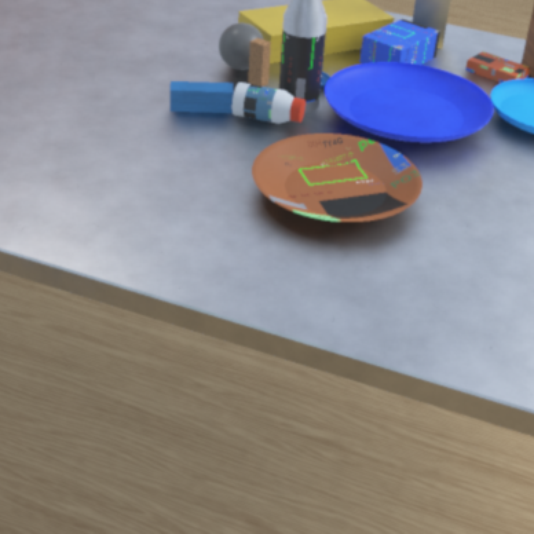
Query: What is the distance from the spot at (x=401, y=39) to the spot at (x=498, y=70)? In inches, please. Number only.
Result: 6.0
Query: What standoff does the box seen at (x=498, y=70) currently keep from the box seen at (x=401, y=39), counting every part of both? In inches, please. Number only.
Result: 2.3
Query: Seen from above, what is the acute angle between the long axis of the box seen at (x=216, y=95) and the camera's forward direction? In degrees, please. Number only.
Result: 85
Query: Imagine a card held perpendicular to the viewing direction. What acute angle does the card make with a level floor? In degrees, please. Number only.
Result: 53
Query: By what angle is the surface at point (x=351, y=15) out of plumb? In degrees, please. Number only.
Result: 89
